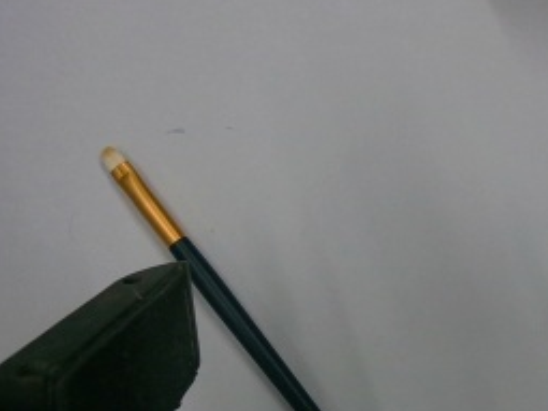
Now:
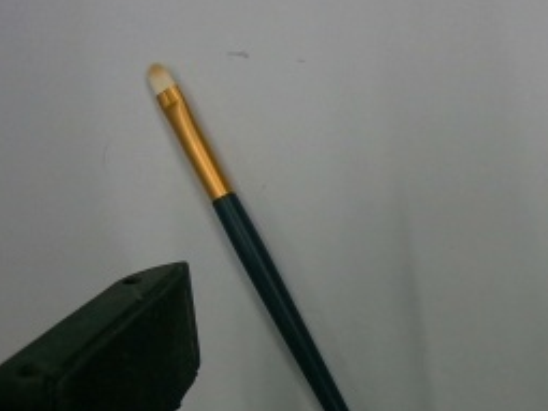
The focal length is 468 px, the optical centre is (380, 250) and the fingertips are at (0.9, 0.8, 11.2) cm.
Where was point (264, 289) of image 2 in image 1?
[224, 312]
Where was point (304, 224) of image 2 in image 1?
[252, 256]
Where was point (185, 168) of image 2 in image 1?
[142, 224]
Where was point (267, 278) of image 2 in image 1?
[226, 303]
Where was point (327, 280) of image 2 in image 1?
[285, 300]
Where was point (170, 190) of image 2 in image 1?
[130, 244]
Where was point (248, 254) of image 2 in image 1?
[206, 285]
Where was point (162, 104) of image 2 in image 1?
[116, 177]
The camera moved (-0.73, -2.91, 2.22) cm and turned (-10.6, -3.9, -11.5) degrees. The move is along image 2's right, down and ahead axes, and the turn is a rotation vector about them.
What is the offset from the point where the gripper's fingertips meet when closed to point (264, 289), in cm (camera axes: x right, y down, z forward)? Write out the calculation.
In image 1: (224, 312)
Lens distortion: small
Corrected for the turn = (224, 312) rotated by (10.6, 3.9, 11.5) degrees = (258, 197)
Parallax in y = 197 − 289 = -92 px
Pixels from centre = 197 − 250 = -53 px
Depth = (focal length × move down − pixels from centre × move ahead) / parallax = (468 × (-2.91) − (-53) × 2.22) / (-92) = (-1361.88 − (-117.66)) / (-92) = -1244.22 / (-92) = 13.5 cm
Right of the camera = (x − centre x) × depth / focal length = (264 − 380) × 13.5 / 468 = -3.3 cm
Down from the camera = (y − centre y) × depth / focal length = (289 − 250) × 13.5 / 468 = 1.1 cm
Offset = (right, down, depth) − fingertips = (-3.3, 1.1, 13.5) − (0.9, 0.8, 11.2) = (-4.2, 0.3, 2.3) cm
If I closed now, would that point be between the fingertips? no
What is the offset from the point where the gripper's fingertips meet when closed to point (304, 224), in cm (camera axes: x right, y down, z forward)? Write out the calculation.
In image 1: (252, 256)
Lens distortion: small
Corrected for the turn = (252, 256) rotated by (10.6, 3.9, 11.5) degrees = (293, 147)
Parallax in y = 147 − 224 = -77 px
Pixels from centre = 147 − 250 = -103 px
Depth = (focal length × move down − pixels from centre × move ahead) / parallax = (468 × (-2.91) − (-103) × 2.22) / (-77) = (-1361.88 − (-228.66)) / (-77) = -1133.22 / (-77) = 14.7 cm
Right of the camera = (x − centre x) × depth / focal length = (304 − 380) × 14.7 / 468 = -2.4 cm
Down from the camera = (y − centre y) × depth / focal length = (224 − 250) × 14.7 / 468 = -0.8 cm
Offset = (right, down, depth) − fingertips = (-2.4, -0.8, 14.7) − (0.9, 0.8, 11.2) = (-3.3, -1.6, 3.5) cm
If I closed now, would that point be between the fingertips? no
